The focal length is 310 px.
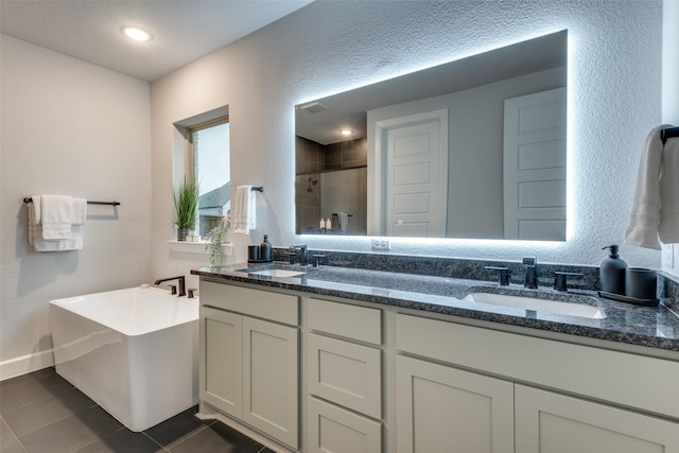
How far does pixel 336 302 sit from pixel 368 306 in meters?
0.15

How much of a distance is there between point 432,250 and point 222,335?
4.07ft

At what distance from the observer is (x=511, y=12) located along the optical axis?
1.46 metres

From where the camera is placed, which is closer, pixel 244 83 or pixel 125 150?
pixel 244 83

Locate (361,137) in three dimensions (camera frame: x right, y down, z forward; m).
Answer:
(0.13, -0.54, 1.91)

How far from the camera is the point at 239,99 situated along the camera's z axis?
2.52 metres

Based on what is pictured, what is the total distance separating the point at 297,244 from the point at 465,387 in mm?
1421

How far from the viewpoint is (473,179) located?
5.08ft

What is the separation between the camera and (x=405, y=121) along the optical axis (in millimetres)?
1753

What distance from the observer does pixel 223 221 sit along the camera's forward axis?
280 centimetres

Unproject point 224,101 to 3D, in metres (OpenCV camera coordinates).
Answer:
(-0.97, -1.05, 2.64)

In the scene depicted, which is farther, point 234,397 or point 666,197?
point 234,397

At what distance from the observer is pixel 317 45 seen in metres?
2.07

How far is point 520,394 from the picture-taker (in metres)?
0.92

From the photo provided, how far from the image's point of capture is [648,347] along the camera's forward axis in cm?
77

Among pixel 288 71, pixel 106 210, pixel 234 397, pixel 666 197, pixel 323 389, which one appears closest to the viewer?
pixel 666 197

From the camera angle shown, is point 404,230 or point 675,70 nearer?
point 675,70

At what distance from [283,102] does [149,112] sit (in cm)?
188

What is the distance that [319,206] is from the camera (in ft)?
6.87

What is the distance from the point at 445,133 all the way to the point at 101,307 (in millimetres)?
2984

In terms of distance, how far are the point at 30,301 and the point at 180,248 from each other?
115cm

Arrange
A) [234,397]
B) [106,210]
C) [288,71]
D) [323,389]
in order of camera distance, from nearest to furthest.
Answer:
1. [323,389]
2. [234,397]
3. [288,71]
4. [106,210]

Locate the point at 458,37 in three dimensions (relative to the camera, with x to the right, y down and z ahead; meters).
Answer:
(0.60, -0.95, 1.59)
